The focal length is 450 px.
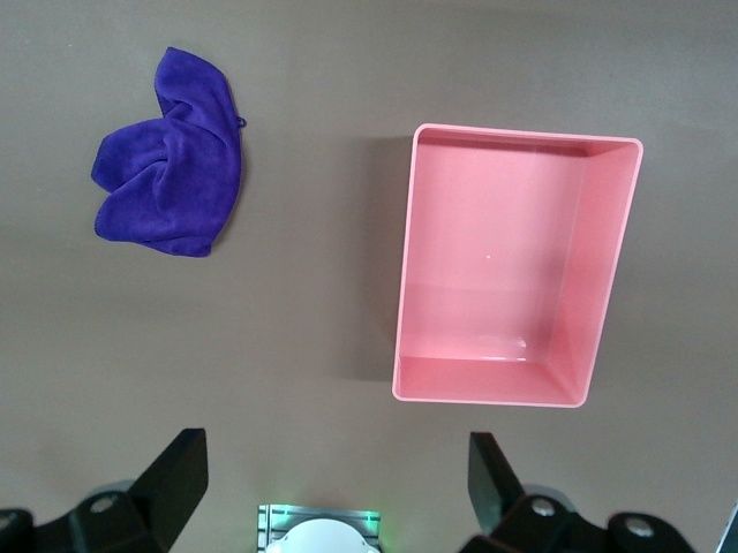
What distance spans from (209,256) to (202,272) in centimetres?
2.5

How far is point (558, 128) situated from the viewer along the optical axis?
54.7 cm

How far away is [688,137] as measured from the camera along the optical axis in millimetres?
552

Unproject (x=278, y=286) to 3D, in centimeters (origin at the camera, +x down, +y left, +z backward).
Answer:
(1.1, 12.6, -60.3)

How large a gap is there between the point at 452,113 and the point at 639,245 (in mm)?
308

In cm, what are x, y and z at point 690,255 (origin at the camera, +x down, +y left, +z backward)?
(-3.1, -43.0, -59.7)

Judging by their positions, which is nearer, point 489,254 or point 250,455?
point 489,254

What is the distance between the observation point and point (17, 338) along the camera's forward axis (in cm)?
61.8

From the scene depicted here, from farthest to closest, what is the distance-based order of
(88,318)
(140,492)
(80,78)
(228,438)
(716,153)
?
(228,438)
(88,318)
(716,153)
(80,78)
(140,492)

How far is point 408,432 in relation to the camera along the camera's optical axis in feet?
2.21

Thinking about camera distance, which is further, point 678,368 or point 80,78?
point 678,368

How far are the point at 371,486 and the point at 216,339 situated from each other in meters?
0.34

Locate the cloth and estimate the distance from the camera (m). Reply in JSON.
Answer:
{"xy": [172, 190], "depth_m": 0.538}

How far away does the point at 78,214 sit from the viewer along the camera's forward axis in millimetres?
571

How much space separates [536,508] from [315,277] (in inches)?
20.18

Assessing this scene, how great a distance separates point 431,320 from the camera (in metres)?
0.62

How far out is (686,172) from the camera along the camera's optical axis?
0.56 metres

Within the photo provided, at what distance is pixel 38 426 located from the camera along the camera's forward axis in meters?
0.66
